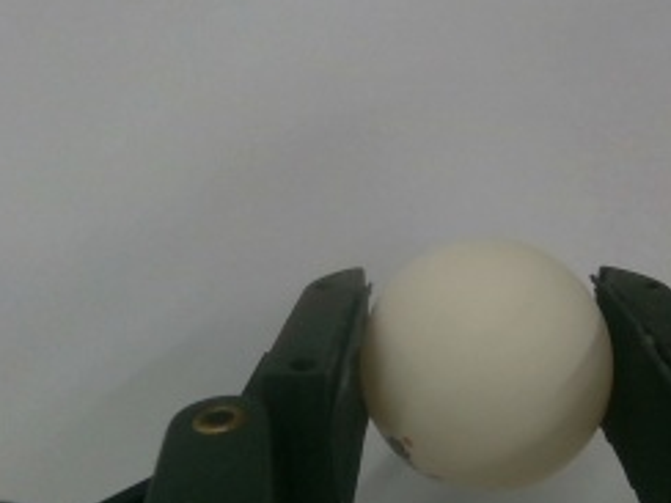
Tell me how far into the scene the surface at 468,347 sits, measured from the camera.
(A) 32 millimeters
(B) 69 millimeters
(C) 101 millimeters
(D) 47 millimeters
B
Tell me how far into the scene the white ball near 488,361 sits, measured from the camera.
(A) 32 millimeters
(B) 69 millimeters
B
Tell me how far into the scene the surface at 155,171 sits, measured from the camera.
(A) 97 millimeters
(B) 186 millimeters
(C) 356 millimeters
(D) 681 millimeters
B
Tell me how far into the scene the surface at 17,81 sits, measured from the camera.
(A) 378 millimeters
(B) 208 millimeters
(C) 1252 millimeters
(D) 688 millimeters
B
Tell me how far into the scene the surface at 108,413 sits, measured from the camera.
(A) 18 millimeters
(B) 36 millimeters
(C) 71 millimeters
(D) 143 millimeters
D
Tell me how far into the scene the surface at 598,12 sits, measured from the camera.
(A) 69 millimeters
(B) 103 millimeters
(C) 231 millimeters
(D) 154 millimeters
C
